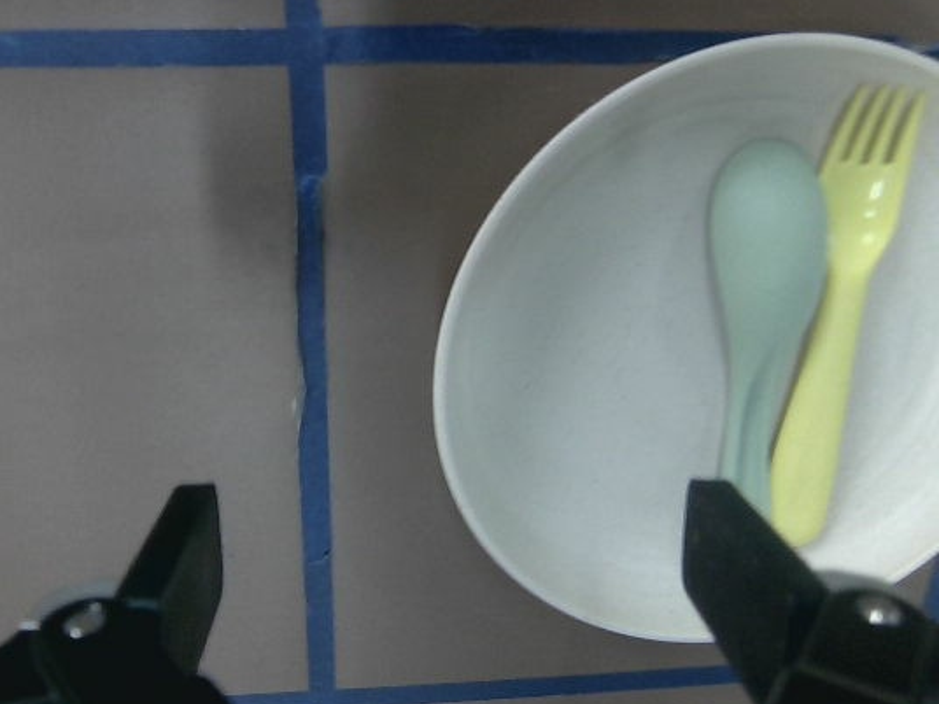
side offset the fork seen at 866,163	Right by 13 centimetres.
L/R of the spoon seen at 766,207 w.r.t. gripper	Right.
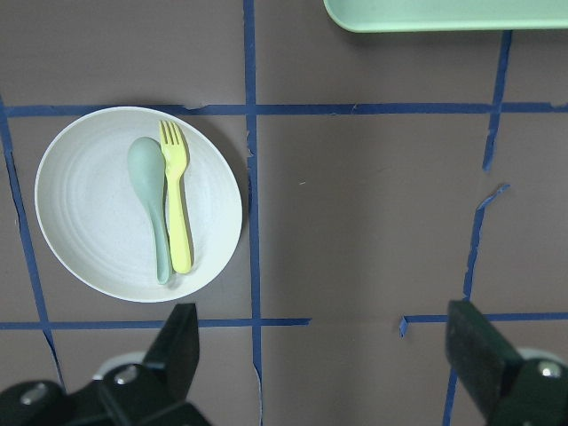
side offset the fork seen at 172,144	Left by 13 centimetres.
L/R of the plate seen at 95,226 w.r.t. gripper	Left.
